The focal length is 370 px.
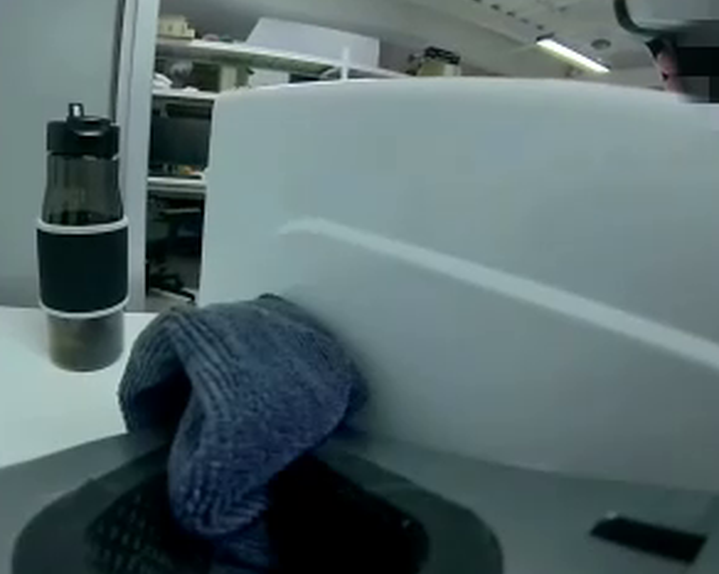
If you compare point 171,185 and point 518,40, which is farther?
point 518,40

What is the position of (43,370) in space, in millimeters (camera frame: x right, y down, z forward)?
(-310, 98, 286)

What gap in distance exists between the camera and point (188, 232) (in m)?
1.923

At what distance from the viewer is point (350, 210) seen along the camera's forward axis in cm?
11.5

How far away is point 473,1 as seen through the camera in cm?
337.8

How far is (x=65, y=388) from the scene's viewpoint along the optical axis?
279mm

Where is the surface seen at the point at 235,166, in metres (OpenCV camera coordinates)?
(-0.046, -0.047, 0.132)

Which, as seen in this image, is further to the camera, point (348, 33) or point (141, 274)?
point (348, 33)

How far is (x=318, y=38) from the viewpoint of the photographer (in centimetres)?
319.1

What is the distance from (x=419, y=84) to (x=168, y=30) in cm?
315.4

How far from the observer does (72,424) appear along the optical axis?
0.808ft

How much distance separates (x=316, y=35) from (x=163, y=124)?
1857 mm

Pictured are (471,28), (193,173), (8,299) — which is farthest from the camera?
(471,28)

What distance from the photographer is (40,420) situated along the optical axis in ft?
0.770

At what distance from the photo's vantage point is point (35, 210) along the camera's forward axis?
0.386 meters

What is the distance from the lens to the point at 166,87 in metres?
2.423

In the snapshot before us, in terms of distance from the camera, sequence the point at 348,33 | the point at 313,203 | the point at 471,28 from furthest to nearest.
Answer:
the point at 471,28, the point at 348,33, the point at 313,203

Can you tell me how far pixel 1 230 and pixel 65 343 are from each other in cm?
26.5

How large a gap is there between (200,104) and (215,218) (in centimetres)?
334.9

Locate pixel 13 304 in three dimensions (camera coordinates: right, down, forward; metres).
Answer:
(-0.505, 0.043, 0.400)

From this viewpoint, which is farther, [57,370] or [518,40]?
[518,40]

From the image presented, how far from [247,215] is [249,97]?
4.5 centimetres

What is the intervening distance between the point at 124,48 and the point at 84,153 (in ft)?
0.892
